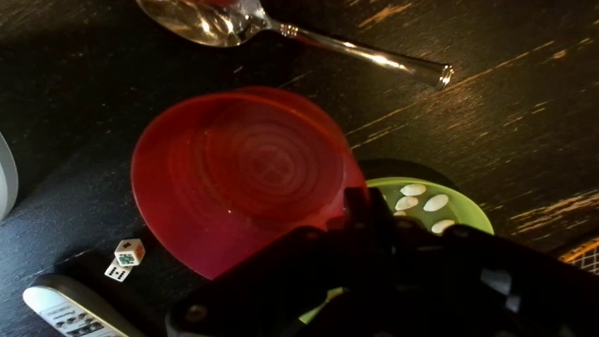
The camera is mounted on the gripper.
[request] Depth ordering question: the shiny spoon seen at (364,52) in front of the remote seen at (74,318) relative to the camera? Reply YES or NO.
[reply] YES
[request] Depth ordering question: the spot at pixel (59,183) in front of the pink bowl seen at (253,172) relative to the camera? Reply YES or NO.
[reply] NO
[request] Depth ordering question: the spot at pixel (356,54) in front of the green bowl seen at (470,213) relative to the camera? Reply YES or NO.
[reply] YES
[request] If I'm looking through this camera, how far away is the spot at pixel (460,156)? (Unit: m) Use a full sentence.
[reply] Along the camera's viewing axis, the spot at pixel (460,156) is 0.262 metres out.
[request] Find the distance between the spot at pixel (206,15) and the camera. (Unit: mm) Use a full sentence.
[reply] The depth of the spot at pixel (206,15) is 192 millimetres.
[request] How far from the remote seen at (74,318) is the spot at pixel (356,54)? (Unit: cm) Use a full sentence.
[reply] The vector from the spot at pixel (356,54) to the remote seen at (74,318) has a length of 32.3 centimetres.
